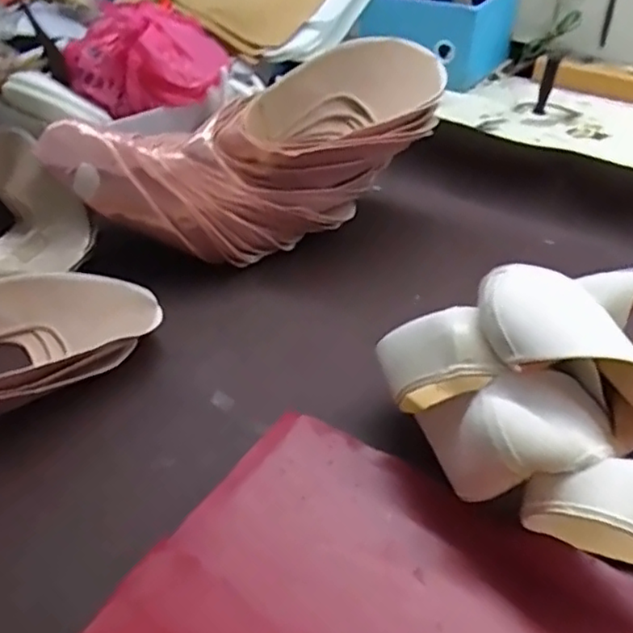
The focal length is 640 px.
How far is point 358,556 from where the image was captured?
0.38 m

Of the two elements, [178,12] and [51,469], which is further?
[178,12]

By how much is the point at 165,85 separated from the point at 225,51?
0.10m

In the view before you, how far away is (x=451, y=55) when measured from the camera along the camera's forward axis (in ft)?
2.55

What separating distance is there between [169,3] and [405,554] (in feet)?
2.25

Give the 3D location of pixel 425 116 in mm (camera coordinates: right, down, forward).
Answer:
(103, -189, 605)

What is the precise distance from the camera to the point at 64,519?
55.6cm

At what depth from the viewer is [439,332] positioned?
386mm

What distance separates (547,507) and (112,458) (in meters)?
0.36

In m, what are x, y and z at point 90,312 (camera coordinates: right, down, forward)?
(-0.207, -0.003, 0.584)

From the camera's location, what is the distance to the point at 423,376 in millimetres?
389

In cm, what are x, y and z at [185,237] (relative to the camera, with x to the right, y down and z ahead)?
(-12.3, -7.4, 60.1)

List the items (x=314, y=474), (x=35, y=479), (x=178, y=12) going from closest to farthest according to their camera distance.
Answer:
1. (x=314, y=474)
2. (x=35, y=479)
3. (x=178, y=12)

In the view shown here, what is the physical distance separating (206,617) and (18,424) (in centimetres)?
24.3

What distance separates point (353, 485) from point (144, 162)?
1.134 feet

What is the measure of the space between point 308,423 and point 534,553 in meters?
0.17

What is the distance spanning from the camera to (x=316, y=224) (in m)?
0.65

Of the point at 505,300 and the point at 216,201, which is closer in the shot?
the point at 505,300

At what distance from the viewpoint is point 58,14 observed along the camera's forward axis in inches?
38.19

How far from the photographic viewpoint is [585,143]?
2.255 ft

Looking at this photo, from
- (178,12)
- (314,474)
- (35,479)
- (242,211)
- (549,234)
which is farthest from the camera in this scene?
(178,12)

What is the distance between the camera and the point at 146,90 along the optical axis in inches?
27.90

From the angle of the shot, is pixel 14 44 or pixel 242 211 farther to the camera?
pixel 14 44
